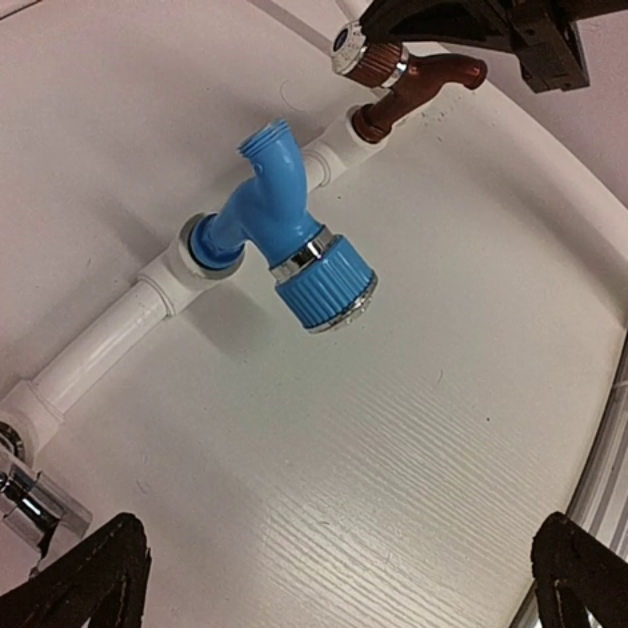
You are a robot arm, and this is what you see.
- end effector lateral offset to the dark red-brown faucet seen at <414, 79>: right by 4 cm
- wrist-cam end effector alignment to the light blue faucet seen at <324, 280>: left by 1 cm / up by 2 cm
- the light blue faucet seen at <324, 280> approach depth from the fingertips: 11 cm
